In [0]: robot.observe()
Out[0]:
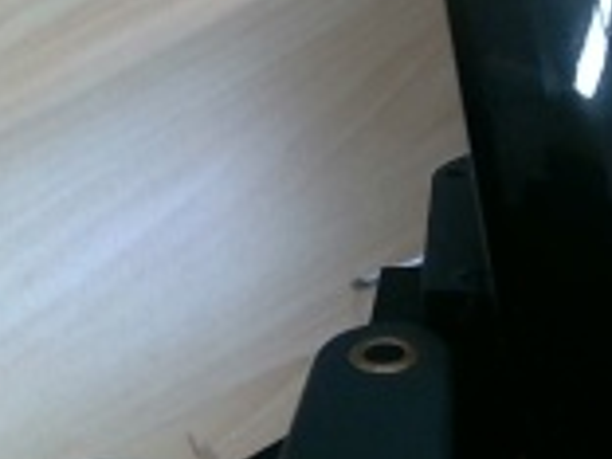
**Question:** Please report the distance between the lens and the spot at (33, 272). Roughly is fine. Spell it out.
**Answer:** thirteen inches

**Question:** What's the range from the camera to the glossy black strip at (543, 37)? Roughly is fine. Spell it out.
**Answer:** three inches

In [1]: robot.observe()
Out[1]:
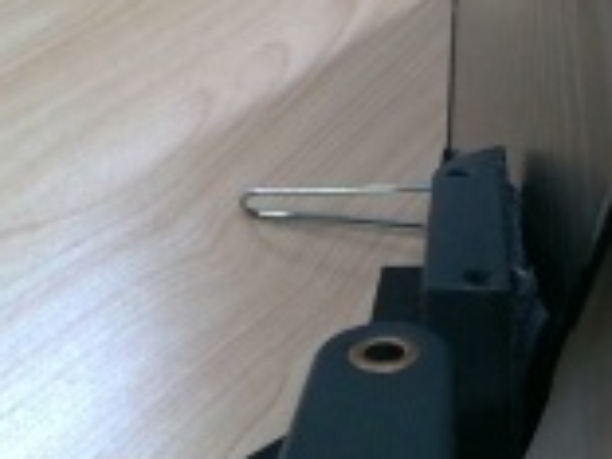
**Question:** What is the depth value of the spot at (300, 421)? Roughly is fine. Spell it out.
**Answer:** three inches

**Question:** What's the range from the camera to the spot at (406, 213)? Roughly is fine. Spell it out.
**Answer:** thirteen inches

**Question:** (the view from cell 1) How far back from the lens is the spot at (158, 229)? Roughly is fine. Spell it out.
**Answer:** twelve inches

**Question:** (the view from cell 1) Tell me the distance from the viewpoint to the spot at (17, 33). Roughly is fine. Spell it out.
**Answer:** thirteen inches

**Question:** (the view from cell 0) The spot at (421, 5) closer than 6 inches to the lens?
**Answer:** no

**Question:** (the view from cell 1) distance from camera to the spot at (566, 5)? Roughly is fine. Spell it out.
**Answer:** three inches

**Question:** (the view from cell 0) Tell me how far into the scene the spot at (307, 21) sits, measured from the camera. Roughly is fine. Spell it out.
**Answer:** fourteen inches

